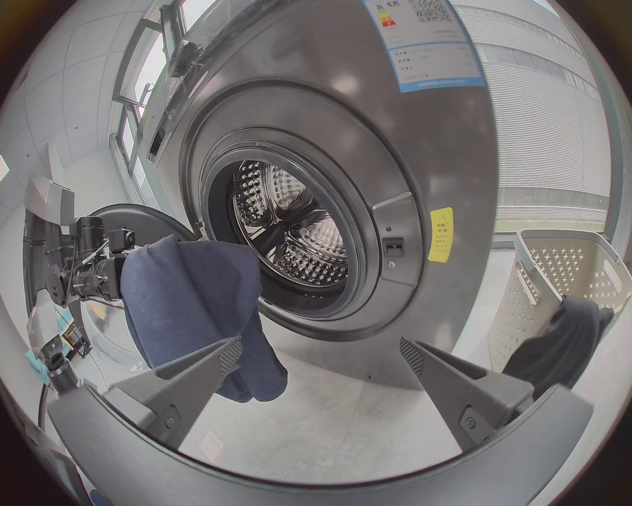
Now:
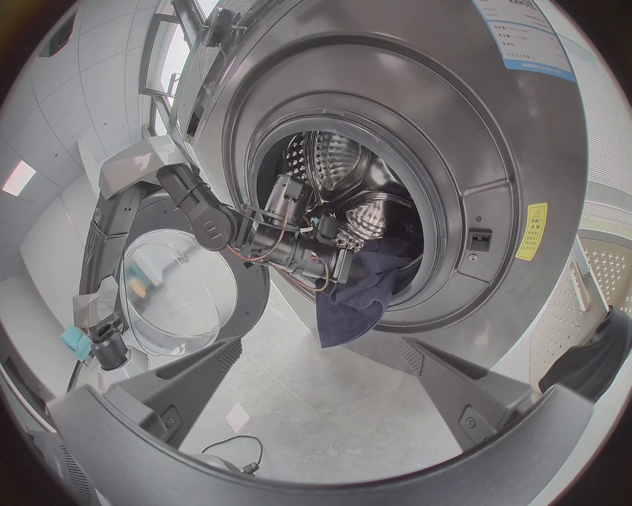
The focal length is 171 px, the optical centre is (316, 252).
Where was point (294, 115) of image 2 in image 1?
[235, 146]
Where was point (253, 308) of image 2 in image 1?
hidden
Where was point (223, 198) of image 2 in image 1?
[181, 216]
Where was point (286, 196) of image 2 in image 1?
moved
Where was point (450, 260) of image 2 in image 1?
[372, 268]
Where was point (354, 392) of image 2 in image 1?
[317, 404]
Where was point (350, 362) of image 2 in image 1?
[311, 375]
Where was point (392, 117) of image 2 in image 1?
[309, 148]
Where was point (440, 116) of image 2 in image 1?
[345, 144]
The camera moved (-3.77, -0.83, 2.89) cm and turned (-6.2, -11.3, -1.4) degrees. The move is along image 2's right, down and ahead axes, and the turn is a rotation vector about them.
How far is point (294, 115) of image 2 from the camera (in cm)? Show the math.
Same point in image 1: (235, 146)
Lens distortion: too large to triangulate
Depth: about 15.3 cm
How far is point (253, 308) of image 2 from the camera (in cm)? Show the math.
Same point in image 1: hidden, so can't triangulate
Depth: about 42.0 cm
